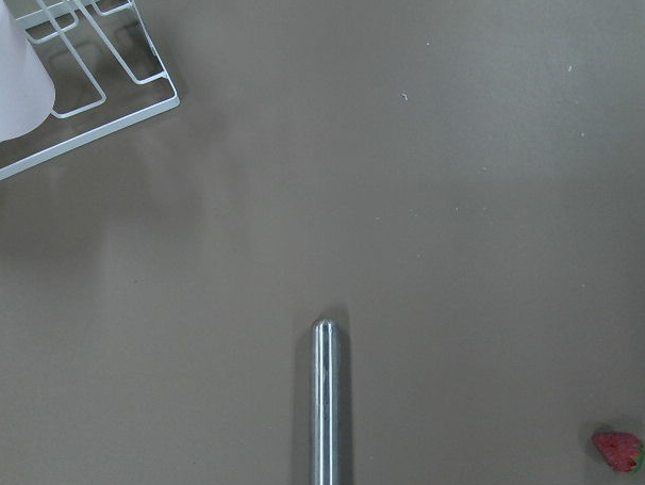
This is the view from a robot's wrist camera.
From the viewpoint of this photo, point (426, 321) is 0.426 meters away.
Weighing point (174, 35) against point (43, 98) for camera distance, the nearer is point (43, 98).
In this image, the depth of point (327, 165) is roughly 0.450 meters.
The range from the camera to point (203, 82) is 0.457 meters.
